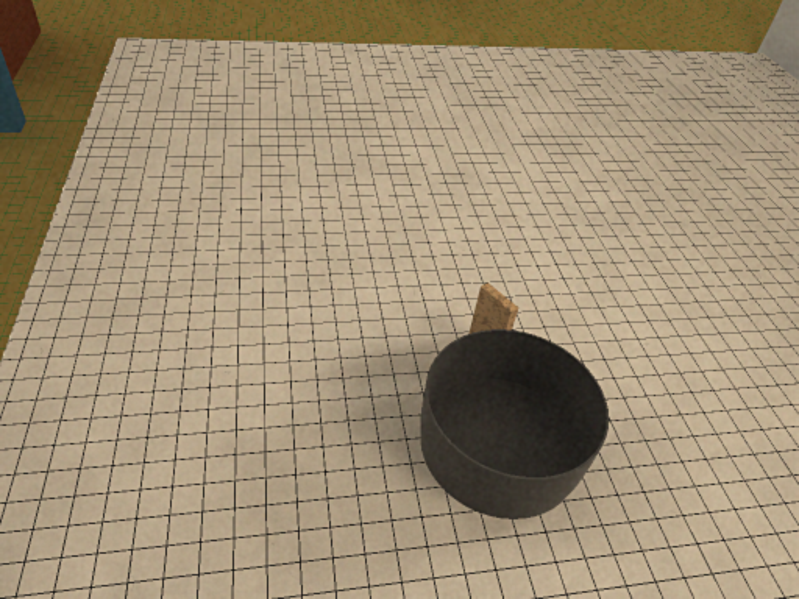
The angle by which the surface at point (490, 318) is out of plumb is 0°.
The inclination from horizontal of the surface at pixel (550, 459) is 0°.
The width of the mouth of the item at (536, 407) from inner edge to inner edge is 11.4 centimetres.
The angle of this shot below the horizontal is 44°.
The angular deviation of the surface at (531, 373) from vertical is 4°.
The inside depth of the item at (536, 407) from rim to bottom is 5.0 centimetres.
